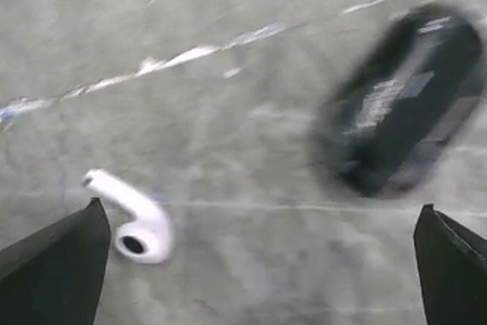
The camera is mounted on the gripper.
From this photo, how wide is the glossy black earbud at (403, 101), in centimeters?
Approx. 3.7 centimeters
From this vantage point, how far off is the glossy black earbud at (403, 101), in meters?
Approx. 0.171 meters
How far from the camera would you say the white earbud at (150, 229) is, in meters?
Approx. 0.172 meters
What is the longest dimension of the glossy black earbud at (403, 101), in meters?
Approx. 0.064 meters
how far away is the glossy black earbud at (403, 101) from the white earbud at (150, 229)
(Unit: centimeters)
Approx. 8.3 centimeters
